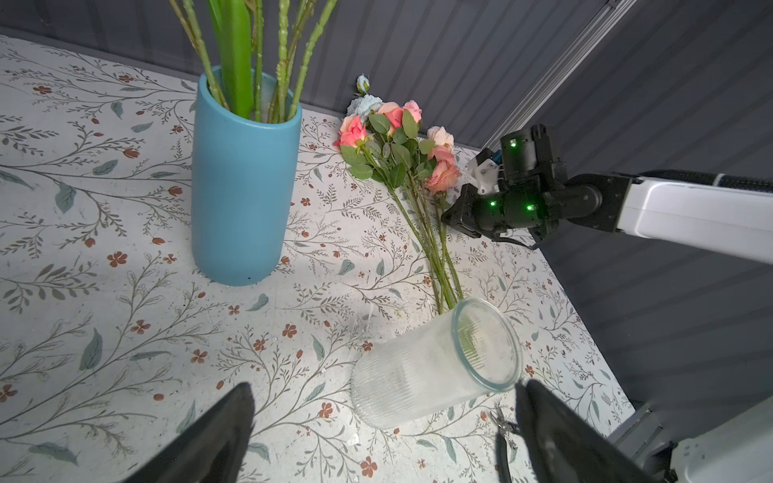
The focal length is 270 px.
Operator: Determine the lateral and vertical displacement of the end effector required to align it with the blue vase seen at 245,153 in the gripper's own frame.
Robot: 10.2 cm to the left and 5.2 cm up
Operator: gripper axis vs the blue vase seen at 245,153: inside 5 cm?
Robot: no
